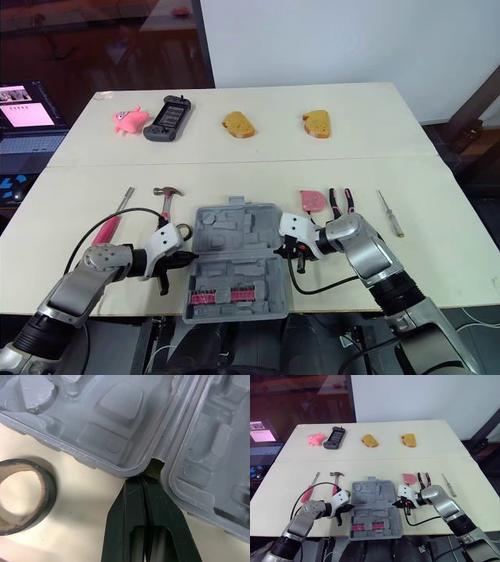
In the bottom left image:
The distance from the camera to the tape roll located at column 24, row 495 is 9 centimetres.
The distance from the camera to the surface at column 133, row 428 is 10 centimetres.
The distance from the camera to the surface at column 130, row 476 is 8 centimetres.
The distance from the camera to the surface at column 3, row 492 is 9 centimetres.
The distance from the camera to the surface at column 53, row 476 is 10 centimetres.
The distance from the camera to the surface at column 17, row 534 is 9 centimetres.
